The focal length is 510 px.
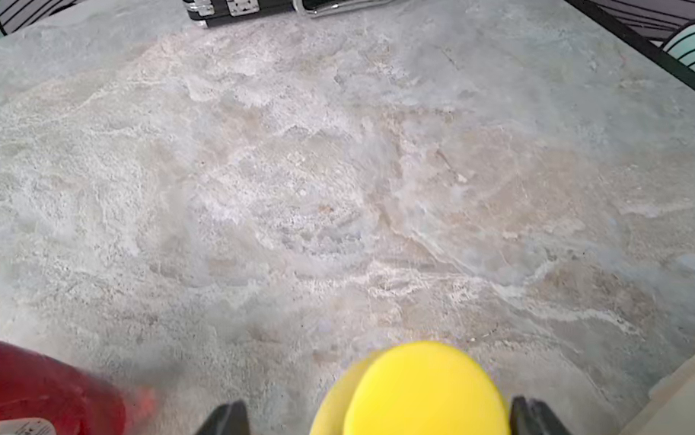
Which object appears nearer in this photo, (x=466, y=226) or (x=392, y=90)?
(x=466, y=226)

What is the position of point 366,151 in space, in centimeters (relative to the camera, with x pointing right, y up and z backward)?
(1.7, 5.2, -41.4)

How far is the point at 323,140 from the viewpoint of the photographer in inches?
16.65

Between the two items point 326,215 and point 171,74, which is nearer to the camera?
point 326,215

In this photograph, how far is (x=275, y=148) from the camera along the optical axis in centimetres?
42.3

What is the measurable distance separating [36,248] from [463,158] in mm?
327

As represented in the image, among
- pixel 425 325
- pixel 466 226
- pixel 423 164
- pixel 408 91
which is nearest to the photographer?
pixel 425 325

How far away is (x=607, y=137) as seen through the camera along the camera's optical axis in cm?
40.3

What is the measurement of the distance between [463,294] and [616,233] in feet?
0.394

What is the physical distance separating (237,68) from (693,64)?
42.0 cm

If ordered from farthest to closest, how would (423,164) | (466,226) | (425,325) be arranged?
(423,164) > (466,226) > (425,325)

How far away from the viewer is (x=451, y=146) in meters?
0.410

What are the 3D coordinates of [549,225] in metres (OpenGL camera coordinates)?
(0.148, -0.004, -0.371)

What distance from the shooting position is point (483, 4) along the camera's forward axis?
0.484 metres

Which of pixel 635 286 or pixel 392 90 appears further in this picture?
pixel 392 90

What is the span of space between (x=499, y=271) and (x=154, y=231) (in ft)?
0.829

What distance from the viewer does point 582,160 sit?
0.395 metres

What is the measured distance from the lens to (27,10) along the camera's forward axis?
0.557 metres

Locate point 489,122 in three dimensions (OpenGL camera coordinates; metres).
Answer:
(0.120, 0.076, -0.419)

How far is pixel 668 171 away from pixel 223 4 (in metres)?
0.404

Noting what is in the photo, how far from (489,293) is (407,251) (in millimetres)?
61

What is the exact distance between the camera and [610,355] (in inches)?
12.93

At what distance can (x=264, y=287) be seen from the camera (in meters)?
0.368
